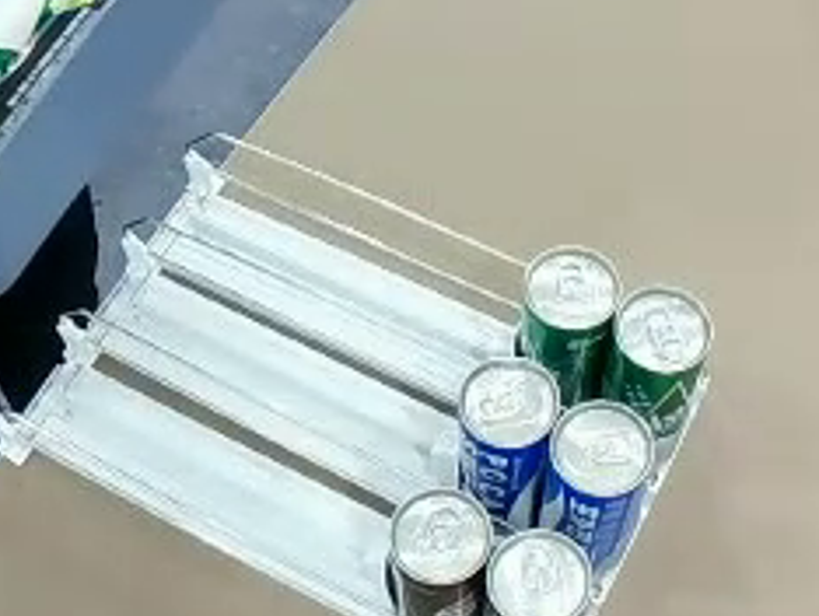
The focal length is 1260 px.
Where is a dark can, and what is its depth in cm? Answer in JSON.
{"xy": [512, 407], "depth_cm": 62.5}
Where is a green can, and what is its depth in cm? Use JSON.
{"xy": [659, 344], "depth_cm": 63.6}
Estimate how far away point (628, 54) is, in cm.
91.1
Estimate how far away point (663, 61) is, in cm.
90.6
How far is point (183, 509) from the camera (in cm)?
75.8
